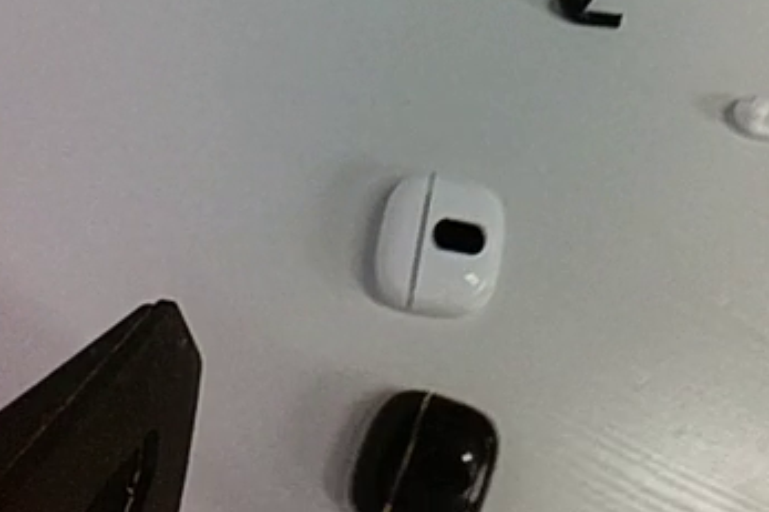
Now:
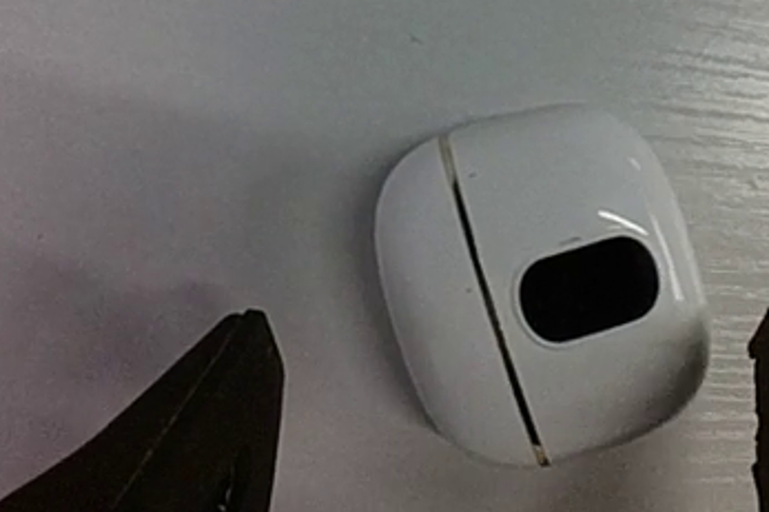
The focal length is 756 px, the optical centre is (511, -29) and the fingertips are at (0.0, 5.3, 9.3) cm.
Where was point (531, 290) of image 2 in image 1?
[439, 227]
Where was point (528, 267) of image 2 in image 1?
[442, 218]
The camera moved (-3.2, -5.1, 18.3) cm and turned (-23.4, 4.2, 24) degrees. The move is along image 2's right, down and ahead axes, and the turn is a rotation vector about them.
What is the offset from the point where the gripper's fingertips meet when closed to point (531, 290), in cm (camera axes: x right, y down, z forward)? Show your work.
Same point in image 1: (439, 227)
Lens distortion: large, but it mostly cancels out here
Corrected for the turn = (439, 227) rotated by (23.4, -4.2, -24) degrees = (432, -64)
Parallax in y = -64 - 290 = -354 px
Pixels from centre = -64 - (-29) = -35 px
Depth = (focal length · move down - pixels from centre · move ahead) / parallax = (756 · (-5.1) - (-35) · 18.3) / (-354) = (-3855.6 - (-640.5)) / (-354) = -3215.1 / (-354) = 9.1 cm
Right of the camera ≈ 0.2 cm
Down from the camera ≈ 4.1 cm
From the fingertips = (right, down, depth) - fingertips = (0.2, 4.1, 9.1) - (0.0, 5.3, 9.3) = (0.2, -1.2, -0.2) cm
Is that point where the fingertips would close? maybe
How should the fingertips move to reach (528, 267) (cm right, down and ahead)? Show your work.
Same point in image 1: (442, 218)
Lens distortion: large, but it mostly cancels out here
Corrected for the turn = (442, 218) rotated by (23.4, -4.2, -24) degrees = (431, -73)
Parallax in y = -73 - 267 = -340 px
Pixels from centre = -73 - (-29) = -44 px
Depth = (focal length · move down - pixels from centre · move ahead) / parallax = (756 · (-5.1) - (-44) · 18.3) / (-340) = (-3855.6 - (-805.2)) / (-340) = -3050.4 / (-340) = 9.0 cm
Right of the camera ≈ 0.2 cm
Down from the camera ≈ 3.7 cm
From the fingertips = (right, down, depth) - fingertips = (0.2, 3.7, 9.0) - (0.0, 5.3, 9.3) = (0.2, -1.6, -0.3) cm
Is that point where the fingertips would close? maybe
